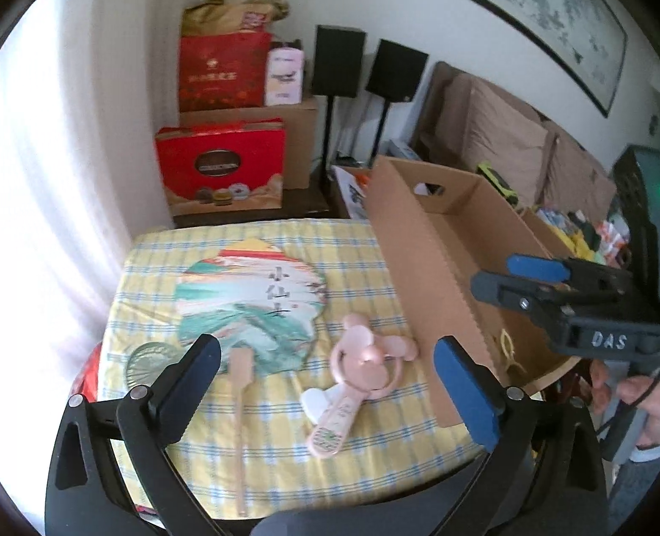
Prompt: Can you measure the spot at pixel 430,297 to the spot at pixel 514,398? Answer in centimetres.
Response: 22.3 centimetres.

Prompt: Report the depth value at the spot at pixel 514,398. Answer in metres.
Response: 0.061 metres.

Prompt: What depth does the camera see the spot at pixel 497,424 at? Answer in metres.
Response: 0.055 metres.

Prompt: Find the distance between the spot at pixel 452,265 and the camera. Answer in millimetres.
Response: 247 millimetres.

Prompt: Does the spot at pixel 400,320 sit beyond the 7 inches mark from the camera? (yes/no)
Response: Yes.

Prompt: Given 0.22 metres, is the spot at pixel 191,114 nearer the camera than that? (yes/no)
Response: No.

